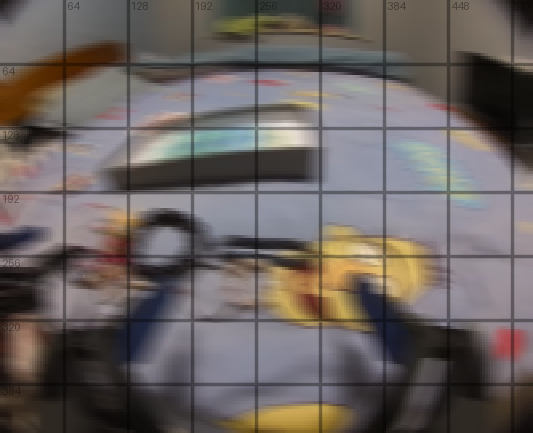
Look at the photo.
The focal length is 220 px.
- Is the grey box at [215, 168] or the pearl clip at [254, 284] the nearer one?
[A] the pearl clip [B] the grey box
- A
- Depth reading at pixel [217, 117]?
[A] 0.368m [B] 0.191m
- A
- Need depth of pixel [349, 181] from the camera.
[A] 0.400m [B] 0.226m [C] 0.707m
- B
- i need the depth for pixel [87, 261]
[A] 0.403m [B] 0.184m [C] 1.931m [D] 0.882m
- B
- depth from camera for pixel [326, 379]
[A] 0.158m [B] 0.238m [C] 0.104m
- C
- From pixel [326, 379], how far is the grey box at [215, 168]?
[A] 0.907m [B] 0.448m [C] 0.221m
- C
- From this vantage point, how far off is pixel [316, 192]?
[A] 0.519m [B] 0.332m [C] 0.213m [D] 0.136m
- C
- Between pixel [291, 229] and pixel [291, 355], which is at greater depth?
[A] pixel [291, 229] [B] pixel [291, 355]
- A
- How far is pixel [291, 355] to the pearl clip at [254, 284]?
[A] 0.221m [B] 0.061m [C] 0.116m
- B
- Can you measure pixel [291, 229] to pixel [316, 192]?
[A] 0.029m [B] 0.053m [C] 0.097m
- B
